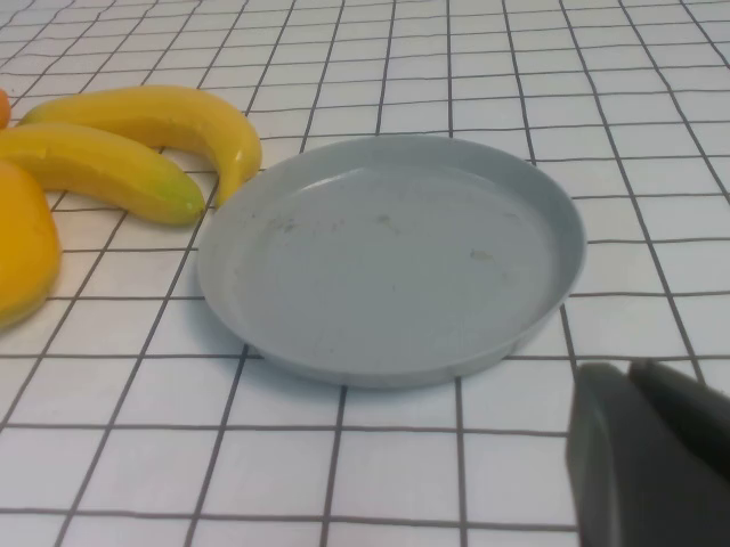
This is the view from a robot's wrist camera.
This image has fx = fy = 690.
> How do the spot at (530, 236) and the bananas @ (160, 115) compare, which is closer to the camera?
The spot at (530, 236).
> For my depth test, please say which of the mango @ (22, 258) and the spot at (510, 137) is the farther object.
The spot at (510, 137).
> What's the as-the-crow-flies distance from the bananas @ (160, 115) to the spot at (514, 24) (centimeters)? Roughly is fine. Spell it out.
Thirty centimetres.
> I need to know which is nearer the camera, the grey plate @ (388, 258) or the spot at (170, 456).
The spot at (170, 456).
